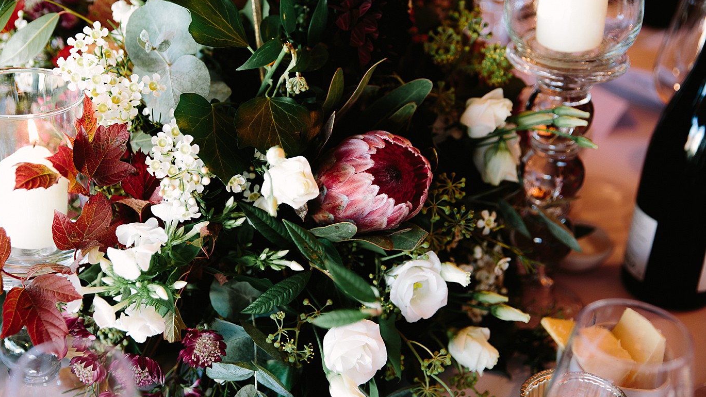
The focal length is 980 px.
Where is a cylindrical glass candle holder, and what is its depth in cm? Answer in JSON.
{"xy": [7, 144], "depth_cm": 72.3}
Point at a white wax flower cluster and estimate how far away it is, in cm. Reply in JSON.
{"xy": [104, 76], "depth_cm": 72.2}
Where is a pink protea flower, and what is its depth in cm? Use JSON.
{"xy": [372, 182], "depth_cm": 69.7}
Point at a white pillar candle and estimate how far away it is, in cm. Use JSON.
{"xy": [28, 203], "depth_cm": 73.2}
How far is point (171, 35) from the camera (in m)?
0.768
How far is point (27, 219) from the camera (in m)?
0.734
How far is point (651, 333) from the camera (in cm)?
63.0
